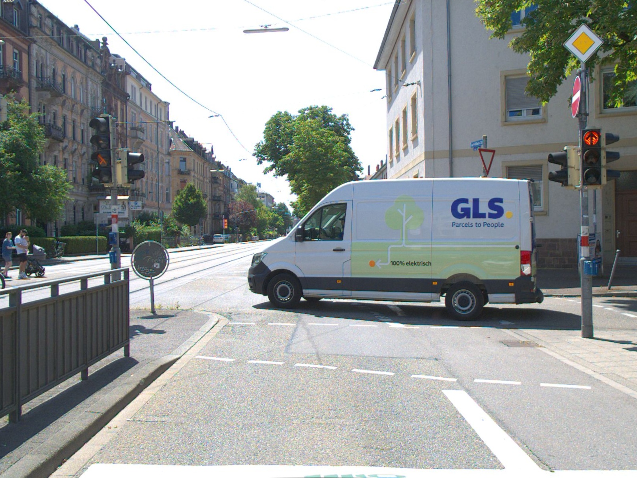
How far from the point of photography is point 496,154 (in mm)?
22449

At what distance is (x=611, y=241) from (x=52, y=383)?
2006cm

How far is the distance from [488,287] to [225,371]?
605 cm

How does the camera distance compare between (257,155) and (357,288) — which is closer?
(357,288)

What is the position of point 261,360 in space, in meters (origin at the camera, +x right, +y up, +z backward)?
(-0.71, -1.43, -7.96)

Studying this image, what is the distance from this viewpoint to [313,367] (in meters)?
7.61

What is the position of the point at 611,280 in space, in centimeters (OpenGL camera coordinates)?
(750, -100, -1641)

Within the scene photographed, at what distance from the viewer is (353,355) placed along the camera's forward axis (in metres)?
8.44

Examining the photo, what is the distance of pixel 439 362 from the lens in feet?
26.7

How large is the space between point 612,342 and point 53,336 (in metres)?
7.61

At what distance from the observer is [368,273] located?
41.2 ft

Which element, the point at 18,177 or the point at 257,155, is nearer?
the point at 18,177

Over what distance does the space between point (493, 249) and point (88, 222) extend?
5342cm

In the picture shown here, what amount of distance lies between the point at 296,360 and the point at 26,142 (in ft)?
109

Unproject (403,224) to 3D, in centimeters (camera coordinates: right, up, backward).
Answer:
(163, 27, -1232)

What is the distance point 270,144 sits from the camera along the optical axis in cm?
6026

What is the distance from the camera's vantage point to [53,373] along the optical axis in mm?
5435

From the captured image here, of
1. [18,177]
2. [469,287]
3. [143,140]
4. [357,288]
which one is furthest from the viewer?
[143,140]

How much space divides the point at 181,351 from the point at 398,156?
23.3m

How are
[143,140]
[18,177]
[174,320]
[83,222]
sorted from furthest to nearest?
[143,140], [83,222], [18,177], [174,320]

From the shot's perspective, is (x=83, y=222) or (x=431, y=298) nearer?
(x=431, y=298)

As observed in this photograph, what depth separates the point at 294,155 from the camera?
53.0 metres

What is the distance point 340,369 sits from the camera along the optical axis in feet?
24.2
